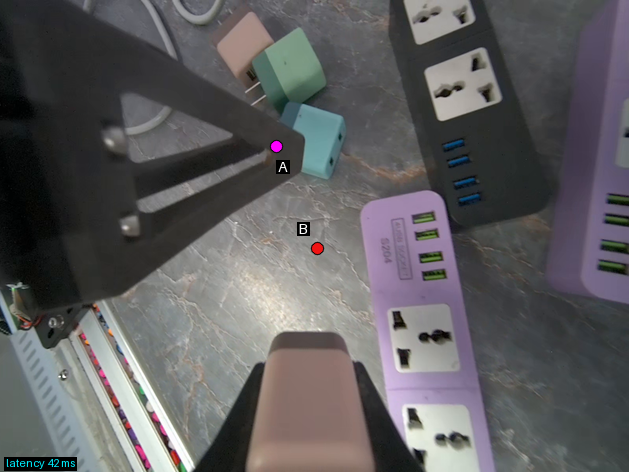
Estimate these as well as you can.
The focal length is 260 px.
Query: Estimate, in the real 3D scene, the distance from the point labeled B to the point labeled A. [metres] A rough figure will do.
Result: They're about 0.12 metres apart.
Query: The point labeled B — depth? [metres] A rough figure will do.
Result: That's 0.21 metres.
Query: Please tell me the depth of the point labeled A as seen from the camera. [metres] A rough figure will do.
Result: It's roughly 0.10 metres from the lens.
